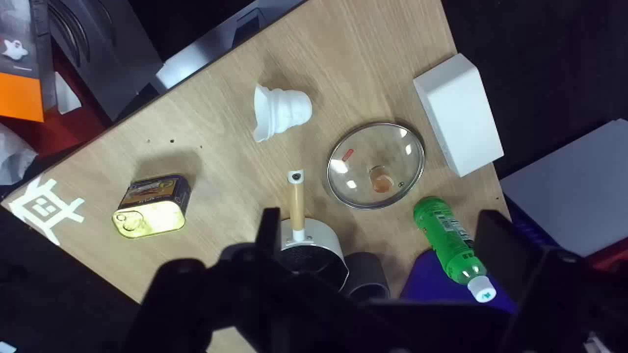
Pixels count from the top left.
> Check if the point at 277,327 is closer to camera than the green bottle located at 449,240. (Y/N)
Y
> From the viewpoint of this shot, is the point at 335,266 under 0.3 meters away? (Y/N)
N
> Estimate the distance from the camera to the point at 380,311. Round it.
approximately 0.09 meters
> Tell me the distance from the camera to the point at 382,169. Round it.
approximately 0.61 meters
